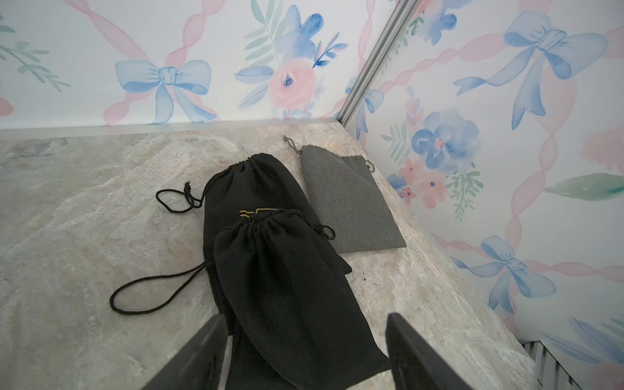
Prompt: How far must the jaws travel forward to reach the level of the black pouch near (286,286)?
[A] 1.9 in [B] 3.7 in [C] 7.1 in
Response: B

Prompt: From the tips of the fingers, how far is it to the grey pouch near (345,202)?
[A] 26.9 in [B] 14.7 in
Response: B

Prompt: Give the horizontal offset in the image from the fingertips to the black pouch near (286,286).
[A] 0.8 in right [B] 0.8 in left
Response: B

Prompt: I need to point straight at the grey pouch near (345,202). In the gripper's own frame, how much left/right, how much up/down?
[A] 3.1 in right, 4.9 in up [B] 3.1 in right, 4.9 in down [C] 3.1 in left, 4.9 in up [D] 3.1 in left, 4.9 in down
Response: B

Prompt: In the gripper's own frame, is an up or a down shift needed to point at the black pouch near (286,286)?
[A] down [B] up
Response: A

